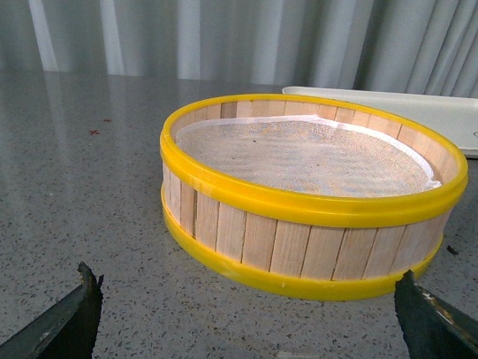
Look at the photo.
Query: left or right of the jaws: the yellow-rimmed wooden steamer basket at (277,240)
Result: right
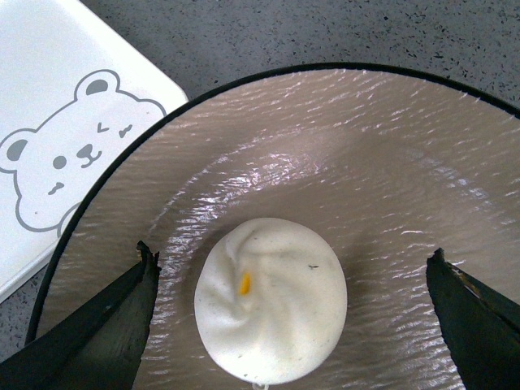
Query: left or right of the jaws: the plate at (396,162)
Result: right
